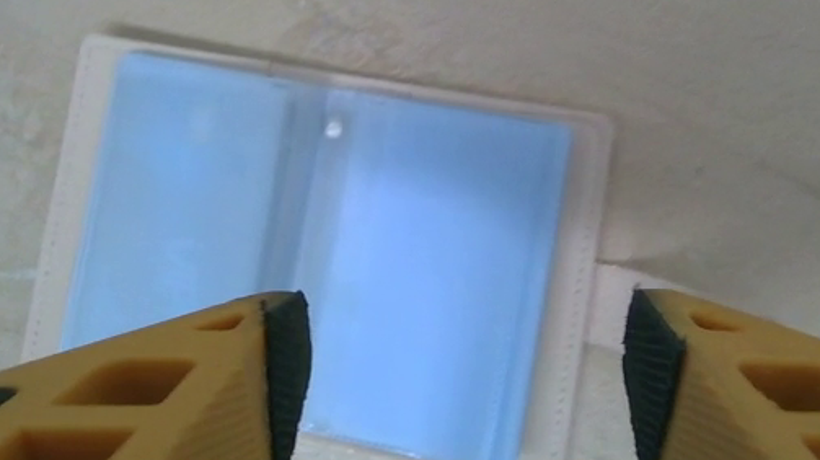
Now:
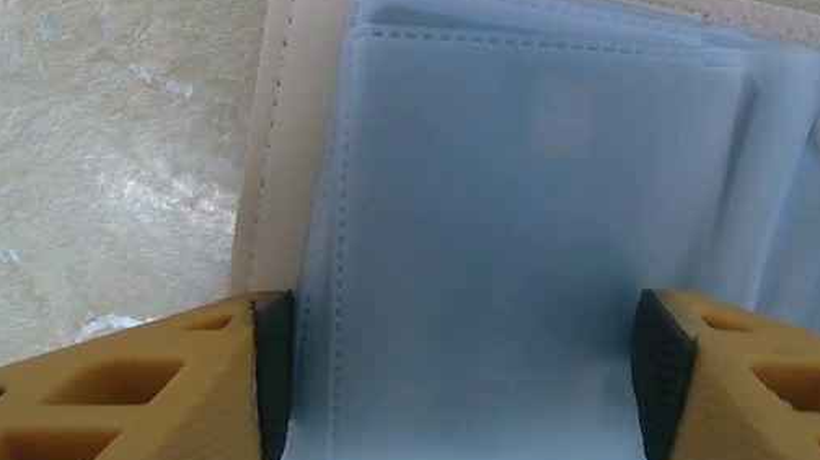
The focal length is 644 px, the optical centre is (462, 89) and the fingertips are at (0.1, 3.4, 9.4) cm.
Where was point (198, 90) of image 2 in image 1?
[48, 146]
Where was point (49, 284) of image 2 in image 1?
out of view
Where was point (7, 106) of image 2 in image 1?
out of view
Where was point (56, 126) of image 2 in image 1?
out of view
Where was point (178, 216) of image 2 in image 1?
[36, 210]
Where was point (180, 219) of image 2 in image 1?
[36, 212]
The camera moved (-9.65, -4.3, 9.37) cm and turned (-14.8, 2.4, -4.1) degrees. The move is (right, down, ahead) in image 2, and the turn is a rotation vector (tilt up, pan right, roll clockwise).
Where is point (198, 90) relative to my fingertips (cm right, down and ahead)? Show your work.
Same point in image 1: (48, 146)
Lens distortion: small
Corrected for the turn = (48, 146) rotated by (14.8, -2.4, 4.1) degrees = (4, -55)
Disparity in x = 4 − 198 = -194 px
Pixels from centre = 4 − 462 = -458 px
Depth = (focal length × move right − pixels from centre × move ahead) ÷ disparity = (644 × (-9.65) − (-458) × 9.37) ÷ (-194) = (-6214.6 − (-4291.46)) ÷ (-194) = -1923.14 ÷ (-194) = 9.9 cm
Right of the camera = (x − centre x) × depth ÷ focal length = (198 − 462) × 9.9 ÷ 644 = -4.1 cm
Down from the camera = (y − centre y) × depth ÷ focal length = (90 − 89) × 9.9 ÷ 644 = 0.0 cm
From the fingertips = (right, down, depth) − fingertips = (-4.1, 0.0, 9.9) − (0.1, 3.4, 9.4) = (-4.2, -3.4, 0.5) cm
Would the fingertips close on that exact spot? no
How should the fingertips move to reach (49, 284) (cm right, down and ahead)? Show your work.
Same point in image 1: out of view, so can't triangulate
Depth ≈ 10.4 cm
Right of the camera = (x − centre x) × depth ÷ focal length = (49 − 462) × 10.4 ÷ 644 = -6.7 cm
Down from the camera = (y − centre y) × depth ÷ focal length = (284 − 89) × 10.4 ÷ 644 = 3.1 cm
From the fingertips = (right, down, depth) − fingertips = (-6.7, 3.1, 10.4) − (0.1, 3.4, 9.4) = (-6.8, -0.3, 1.0) cm
Would the fingertips close on that exact spot? no
